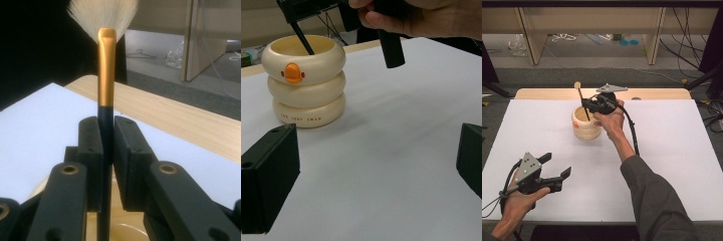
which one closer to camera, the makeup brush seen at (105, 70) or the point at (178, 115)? The makeup brush seen at (105, 70).
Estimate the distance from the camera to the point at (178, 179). 6.8 centimetres.
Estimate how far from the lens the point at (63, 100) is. 39.9 centimetres.
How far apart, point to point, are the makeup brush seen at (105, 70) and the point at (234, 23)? 158.4 centimetres.
